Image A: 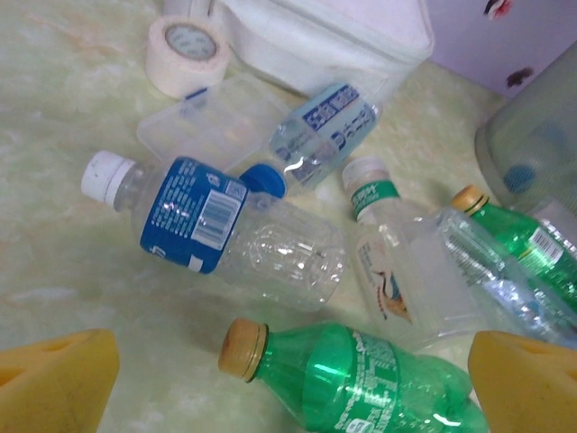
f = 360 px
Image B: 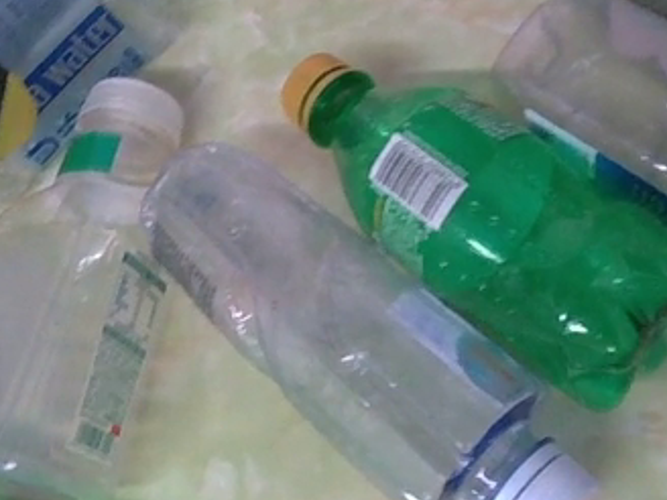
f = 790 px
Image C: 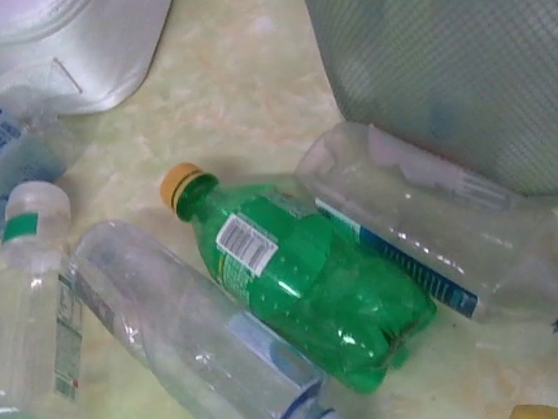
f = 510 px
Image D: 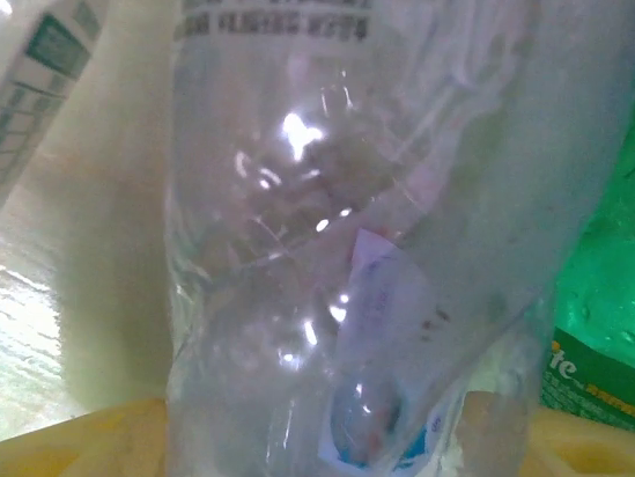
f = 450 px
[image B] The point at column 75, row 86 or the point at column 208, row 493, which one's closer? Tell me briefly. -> Closer: the point at column 208, row 493
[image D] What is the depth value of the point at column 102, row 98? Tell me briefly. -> 3.1 inches or so.
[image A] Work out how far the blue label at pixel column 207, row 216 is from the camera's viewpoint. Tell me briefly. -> Roughly 7.6 inches from the viewpoint.
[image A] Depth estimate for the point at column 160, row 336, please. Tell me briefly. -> Close to 8.3 inches.
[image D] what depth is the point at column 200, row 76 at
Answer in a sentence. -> The depth is 3.2 inches.
